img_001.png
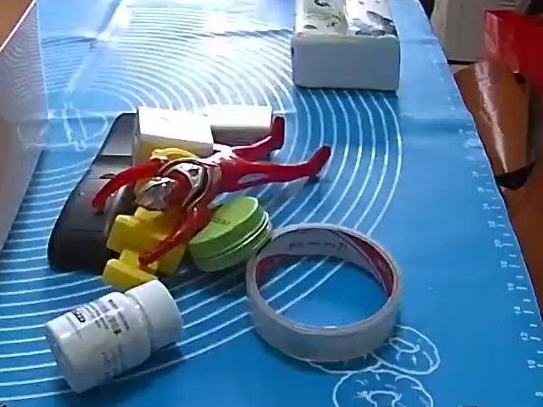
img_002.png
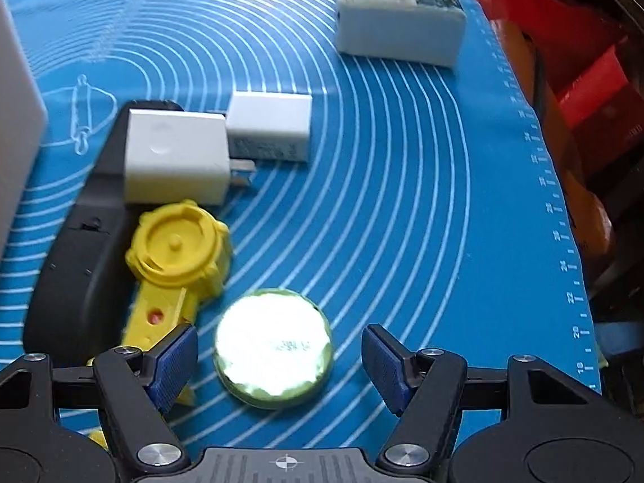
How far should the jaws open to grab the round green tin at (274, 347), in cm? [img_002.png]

4.5 centimeters

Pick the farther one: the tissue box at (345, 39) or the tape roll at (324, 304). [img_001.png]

the tissue box

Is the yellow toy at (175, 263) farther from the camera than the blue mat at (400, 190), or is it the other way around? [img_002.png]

the blue mat

